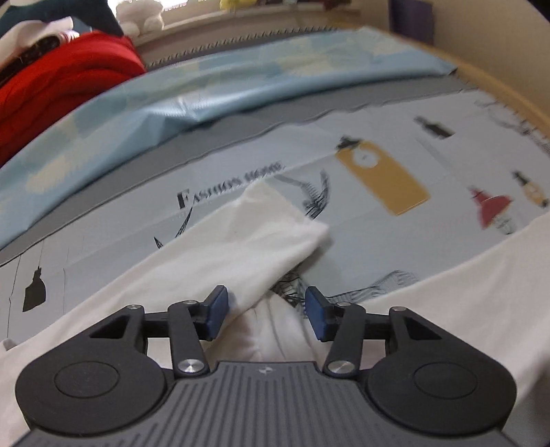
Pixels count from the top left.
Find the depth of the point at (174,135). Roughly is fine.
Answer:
35 cm.
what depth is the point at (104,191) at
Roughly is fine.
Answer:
29 cm.
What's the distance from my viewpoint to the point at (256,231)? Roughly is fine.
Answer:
21 cm.
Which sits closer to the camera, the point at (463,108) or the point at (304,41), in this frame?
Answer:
The point at (463,108).
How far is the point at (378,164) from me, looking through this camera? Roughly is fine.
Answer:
25 cm.
